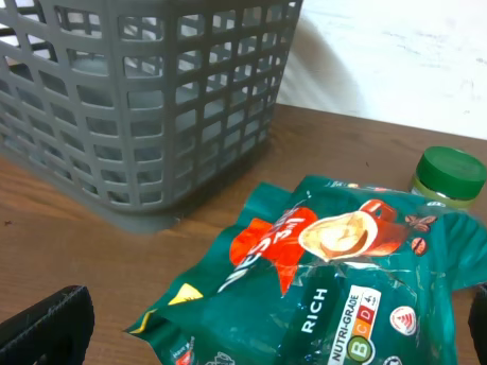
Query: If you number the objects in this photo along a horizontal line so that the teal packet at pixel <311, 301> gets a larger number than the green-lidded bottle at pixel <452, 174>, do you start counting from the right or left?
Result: Right
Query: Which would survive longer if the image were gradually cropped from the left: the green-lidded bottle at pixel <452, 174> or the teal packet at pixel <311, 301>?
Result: The green-lidded bottle
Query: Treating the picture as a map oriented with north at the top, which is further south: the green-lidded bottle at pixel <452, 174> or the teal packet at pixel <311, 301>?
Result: The teal packet
